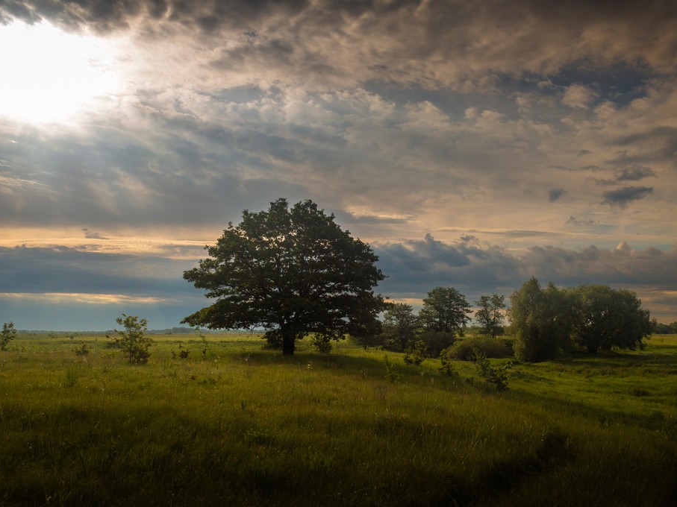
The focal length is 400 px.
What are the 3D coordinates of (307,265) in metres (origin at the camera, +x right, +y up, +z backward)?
(-2.43, -1.06, -32.80)

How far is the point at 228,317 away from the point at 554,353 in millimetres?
47346

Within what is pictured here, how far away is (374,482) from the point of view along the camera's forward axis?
23.3 feet

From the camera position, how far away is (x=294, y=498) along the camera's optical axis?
6.36 meters

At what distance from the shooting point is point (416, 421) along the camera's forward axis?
1076 cm

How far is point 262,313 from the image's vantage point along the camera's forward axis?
32209 mm

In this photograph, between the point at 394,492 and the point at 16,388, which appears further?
the point at 16,388

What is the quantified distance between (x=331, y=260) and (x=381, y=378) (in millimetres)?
13102

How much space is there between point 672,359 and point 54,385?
205 ft

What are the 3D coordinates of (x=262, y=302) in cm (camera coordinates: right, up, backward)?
(-597, -394, -3218)

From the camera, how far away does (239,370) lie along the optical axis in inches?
803

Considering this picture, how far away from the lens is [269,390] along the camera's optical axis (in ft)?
47.4

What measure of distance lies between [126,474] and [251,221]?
28232 mm

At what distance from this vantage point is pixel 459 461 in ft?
27.1

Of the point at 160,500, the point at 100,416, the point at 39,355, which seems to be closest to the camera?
the point at 160,500

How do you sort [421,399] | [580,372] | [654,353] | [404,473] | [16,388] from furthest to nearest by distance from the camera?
1. [654,353]
2. [580,372]
3. [421,399]
4. [16,388]
5. [404,473]

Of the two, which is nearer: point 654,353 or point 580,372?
point 580,372

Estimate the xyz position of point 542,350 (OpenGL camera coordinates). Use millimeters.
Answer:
(29394, -14124, -55924)

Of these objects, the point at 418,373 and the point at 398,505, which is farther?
the point at 418,373

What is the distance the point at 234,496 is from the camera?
20.5ft

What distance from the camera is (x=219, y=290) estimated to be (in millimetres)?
33007

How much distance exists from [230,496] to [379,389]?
1125 cm

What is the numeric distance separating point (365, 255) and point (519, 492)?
88.7ft
